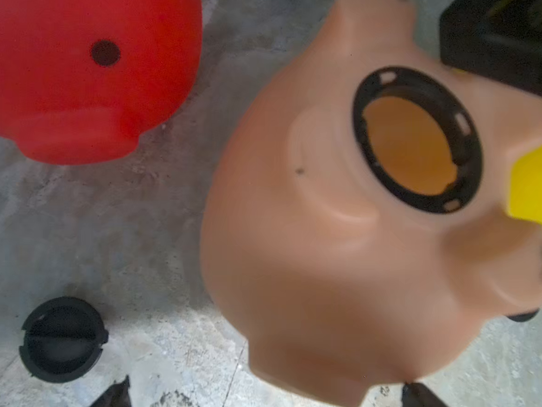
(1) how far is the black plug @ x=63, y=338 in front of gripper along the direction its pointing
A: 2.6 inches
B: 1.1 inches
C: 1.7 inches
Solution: C
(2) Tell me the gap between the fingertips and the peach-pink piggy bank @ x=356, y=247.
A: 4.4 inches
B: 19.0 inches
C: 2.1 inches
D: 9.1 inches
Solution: C
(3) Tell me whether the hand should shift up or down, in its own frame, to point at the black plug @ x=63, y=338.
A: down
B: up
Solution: A
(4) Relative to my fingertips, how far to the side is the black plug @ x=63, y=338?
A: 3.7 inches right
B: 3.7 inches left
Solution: B
